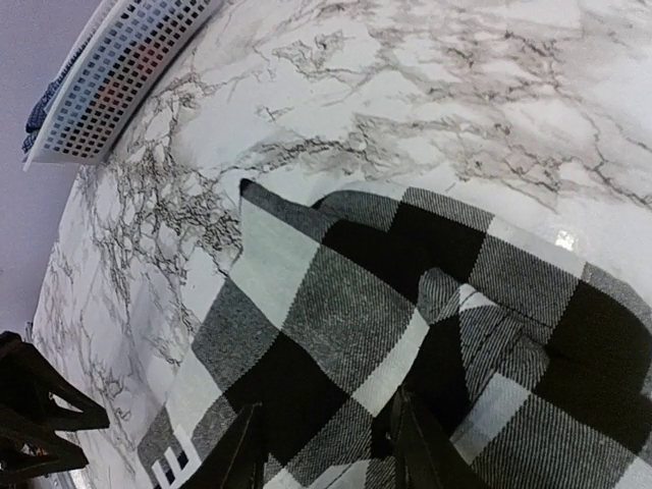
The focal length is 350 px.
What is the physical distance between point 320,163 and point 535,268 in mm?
126

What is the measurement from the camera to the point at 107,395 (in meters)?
0.28

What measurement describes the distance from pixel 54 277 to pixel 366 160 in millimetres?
533

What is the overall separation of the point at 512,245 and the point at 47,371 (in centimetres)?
26.3

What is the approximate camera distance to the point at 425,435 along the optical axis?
6.9cm

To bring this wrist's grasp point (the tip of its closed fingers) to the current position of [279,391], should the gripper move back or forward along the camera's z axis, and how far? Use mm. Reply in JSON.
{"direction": "forward", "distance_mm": 29}

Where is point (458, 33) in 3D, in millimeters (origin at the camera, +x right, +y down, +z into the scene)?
(79, -116, 161)

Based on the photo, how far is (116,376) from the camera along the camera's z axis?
27.1cm

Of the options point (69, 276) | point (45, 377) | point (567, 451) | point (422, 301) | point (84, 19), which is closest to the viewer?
point (567, 451)

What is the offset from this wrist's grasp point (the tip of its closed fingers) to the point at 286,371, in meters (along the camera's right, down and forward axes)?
(-0.013, -0.004, 0.031)

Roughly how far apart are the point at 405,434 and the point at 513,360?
3.6 centimetres

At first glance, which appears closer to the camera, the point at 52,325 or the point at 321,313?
the point at 321,313

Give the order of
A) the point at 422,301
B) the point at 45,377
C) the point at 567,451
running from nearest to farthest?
the point at 567,451 → the point at 422,301 → the point at 45,377

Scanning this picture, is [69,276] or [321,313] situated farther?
[69,276]

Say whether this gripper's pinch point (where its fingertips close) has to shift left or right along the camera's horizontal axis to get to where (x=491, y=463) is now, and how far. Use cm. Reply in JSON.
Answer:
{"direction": "right", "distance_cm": 4.6}

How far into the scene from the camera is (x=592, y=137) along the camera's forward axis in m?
0.11

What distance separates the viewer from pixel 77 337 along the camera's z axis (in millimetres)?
344

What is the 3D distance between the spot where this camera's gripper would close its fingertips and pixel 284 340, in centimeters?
4.2

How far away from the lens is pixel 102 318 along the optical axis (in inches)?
12.18

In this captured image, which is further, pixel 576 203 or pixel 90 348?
pixel 90 348

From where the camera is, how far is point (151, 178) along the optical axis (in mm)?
307

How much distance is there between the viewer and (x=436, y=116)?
159 millimetres

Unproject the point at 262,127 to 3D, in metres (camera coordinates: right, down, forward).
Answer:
(-0.038, -0.078, 0.229)

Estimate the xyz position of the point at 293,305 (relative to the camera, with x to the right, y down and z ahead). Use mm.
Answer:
(-9, 24, 130)

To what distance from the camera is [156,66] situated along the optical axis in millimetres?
345

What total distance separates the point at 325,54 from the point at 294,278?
16.4 cm

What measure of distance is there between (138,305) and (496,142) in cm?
28.5
